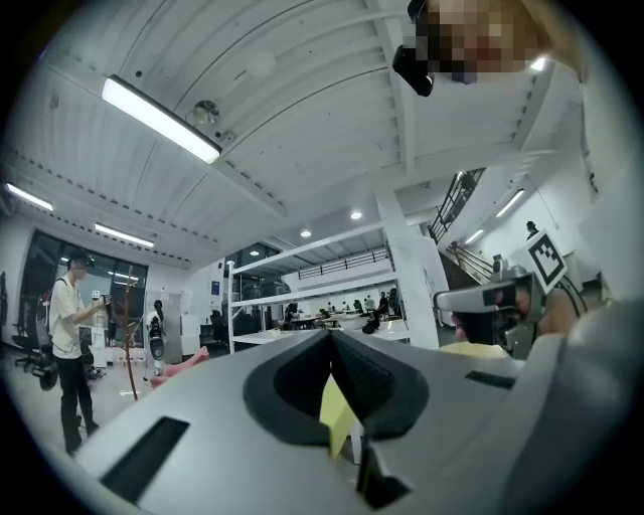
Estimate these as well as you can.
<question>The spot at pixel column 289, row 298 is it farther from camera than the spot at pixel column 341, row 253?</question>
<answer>No.</answer>
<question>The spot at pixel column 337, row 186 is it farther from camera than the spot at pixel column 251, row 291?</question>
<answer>Yes.</answer>
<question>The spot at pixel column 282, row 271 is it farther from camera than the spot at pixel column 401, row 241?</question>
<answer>Yes.</answer>
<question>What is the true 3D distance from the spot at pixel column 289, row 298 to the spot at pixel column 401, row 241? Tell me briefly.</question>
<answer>Around 1.28 m.</answer>
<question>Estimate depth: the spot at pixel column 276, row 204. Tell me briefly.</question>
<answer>Roughly 2.20 m.</answer>
